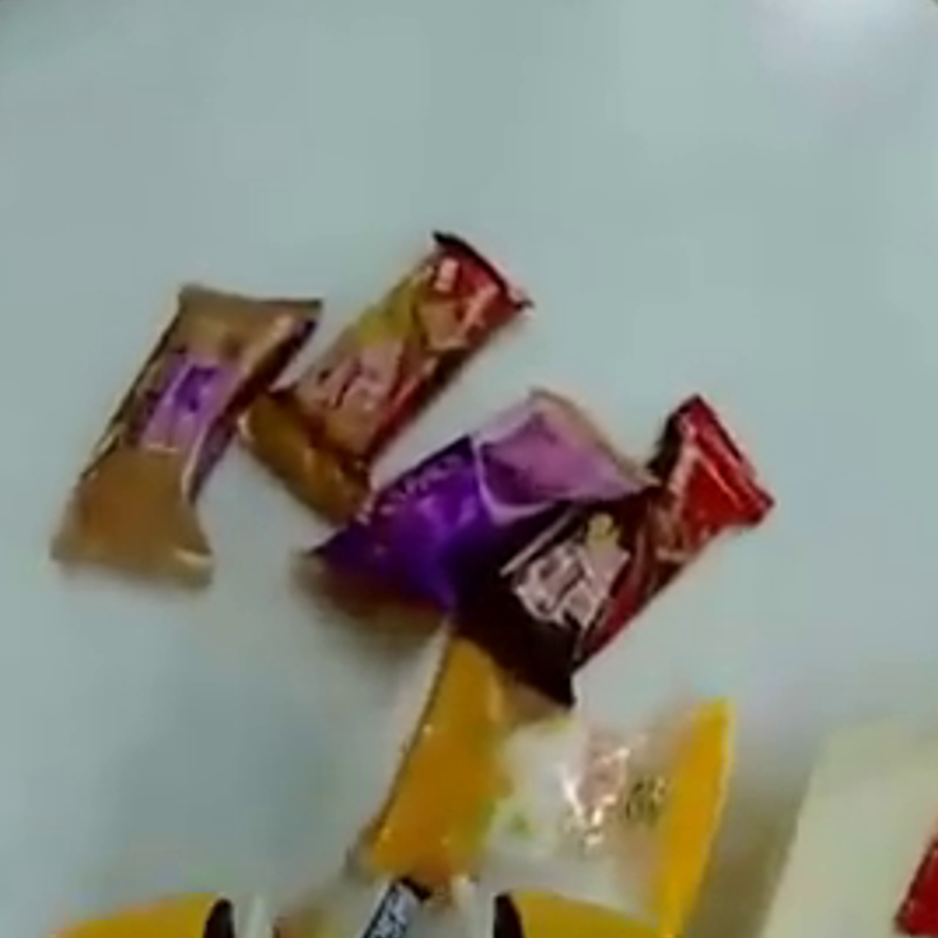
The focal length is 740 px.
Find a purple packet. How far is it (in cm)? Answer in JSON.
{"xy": [540, 456], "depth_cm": 16.6}
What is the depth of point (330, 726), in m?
0.16
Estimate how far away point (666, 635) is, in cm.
17.1
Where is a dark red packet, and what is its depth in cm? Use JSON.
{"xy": [572, 582], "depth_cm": 16.0}
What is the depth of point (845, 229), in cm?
22.2
